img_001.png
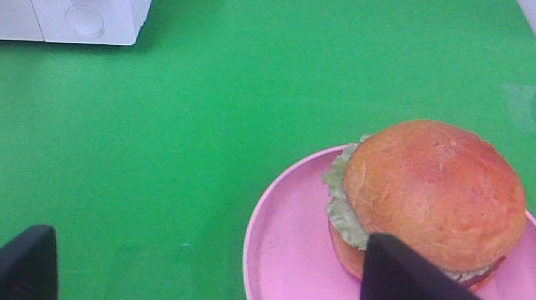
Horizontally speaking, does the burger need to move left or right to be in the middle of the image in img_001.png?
left
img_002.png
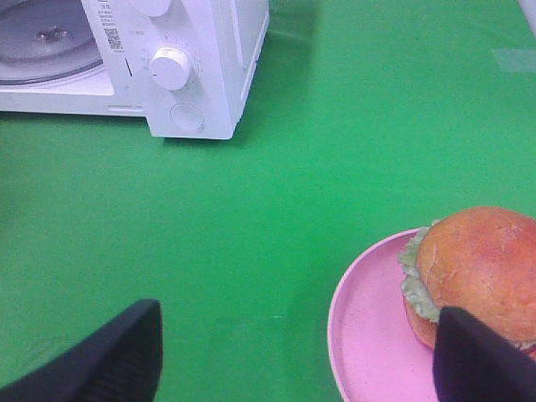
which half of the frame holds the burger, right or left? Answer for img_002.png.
right
